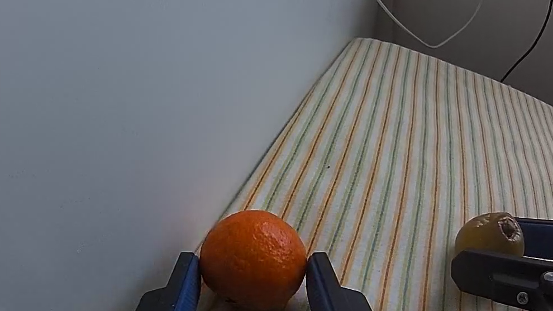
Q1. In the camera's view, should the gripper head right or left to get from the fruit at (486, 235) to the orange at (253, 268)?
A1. left

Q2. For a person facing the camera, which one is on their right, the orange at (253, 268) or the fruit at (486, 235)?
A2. the orange

